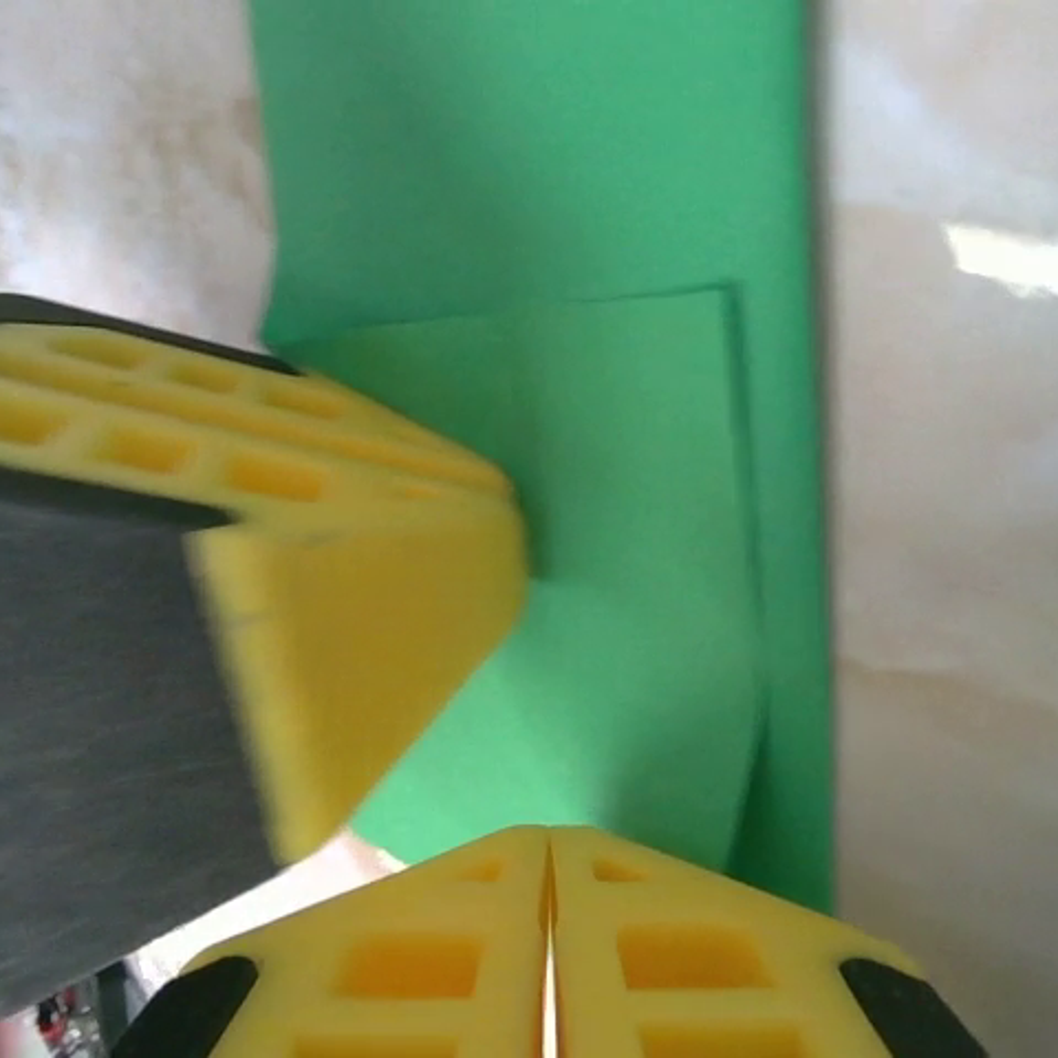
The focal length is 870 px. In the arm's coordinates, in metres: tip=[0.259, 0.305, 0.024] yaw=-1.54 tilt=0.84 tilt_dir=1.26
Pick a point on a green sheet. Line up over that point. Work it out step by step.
Green sheet: pixel (481, 155)
Going straight down, the gripper lands at: (631, 822)
Gap right in the image ≈ -0.022 m
Gap up in the image ≈ 0.077 m
Image right, in the arm's axes = (cos(yaw), sin(yaw)) = (cos(-1.54), sin(-1.54)) = (0.031, -1.000)
Image up, in the arm's axes = (-sin(yaw), cos(yaw)) = (1.000, 0.031)
Move = gap right · image right + gap up · image up = -0.022 · (0.031, -1.000) + 0.077 · (1.000, 0.031) = (0.076, 0.024) m
Target = tip + move = (0.259, 0.305) + (0.076, 0.024) = (0.335, 0.329) m
Distance to move = √(0.076² + 0.024²) = 0.080 m
Lined up already (within 0.02 m)? 0.080 ≥ 0.02, so no
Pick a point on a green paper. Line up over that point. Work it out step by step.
Green paper: pixel (613, 717)
Going straight down, the gripper lands at: (631, 822)
Gap right in the image ≈ -0.003 m
Gap up in the image ≈ 0.012 m
Image right, in the arm's axes = (cos(yaw), sin(yaw)) = (cos(-1.54), sin(-1.54)) = (0.031, -1.000)
Image up, in the arm's axes = (-sin(yaw), cos(yaw)) = (1.000, 0.031)
Move = gap right · image right + gap up · image up = -0.003 · (0.031, -1.000) + 0.012 · (1.000, 0.031) = (0.012, 0.003) m
Target = tip + move = (0.259, 0.305) + (0.012, 0.003) = (0.271, 0.308) m
Distance to move = √(0.012² + 0.003²) = 0.012 m
Lined up already (within 0.02 m)? 0.012 < 0.02, so yes
